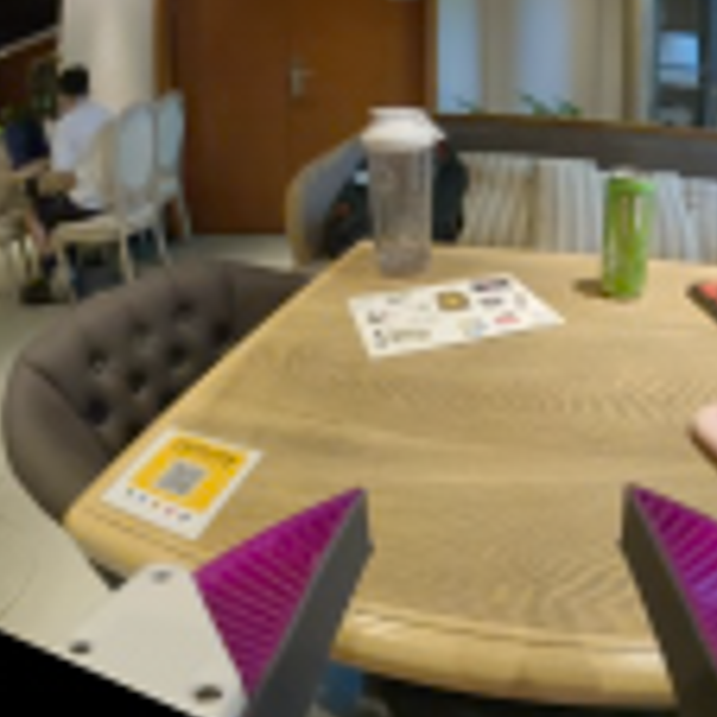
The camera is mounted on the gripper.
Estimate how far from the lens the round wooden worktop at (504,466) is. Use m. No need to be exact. 0.39m
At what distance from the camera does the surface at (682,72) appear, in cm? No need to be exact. 206cm
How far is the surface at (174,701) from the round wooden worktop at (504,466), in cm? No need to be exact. 35cm
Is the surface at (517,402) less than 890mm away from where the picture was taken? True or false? True
